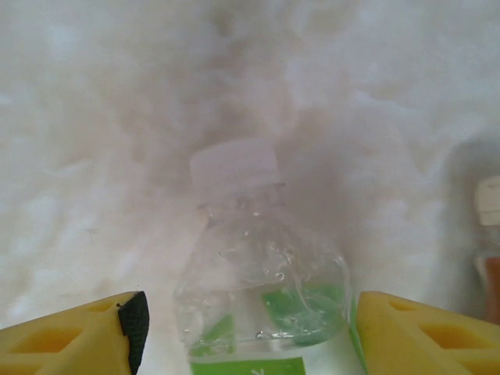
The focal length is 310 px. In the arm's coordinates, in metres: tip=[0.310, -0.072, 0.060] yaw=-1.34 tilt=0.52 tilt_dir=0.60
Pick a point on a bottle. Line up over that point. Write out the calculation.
Bottle: pixel (262, 293)
Where the gripper would land: (271, 274)
Gap right in the image ≈ -0.003 m
Gap up in the image ≈ -0.008 m
Image right, in the arm's axes = (cos(yaw), sin(yaw)) = (cos(-1.34), sin(-1.34)) = (0.229, -0.973)
Image up, in the arm's axes = (-sin(yaw), cos(yaw)) = (0.973, 0.229)
Move = gap right · image right + gap up · image up = -0.003 · (0.229, -0.973) + (-0.008) · (0.973, 0.229) = (-0.008, 0.001) m
Goal = tip + move = (0.310, -0.072) + (-0.008, 0.001) = (0.302, -0.071) m
Length of the move = √((-0.008)² + 0.001²) = 0.008 m
Lined up before moving (within 0.02 m)? 0.008 < 0.02, so yes
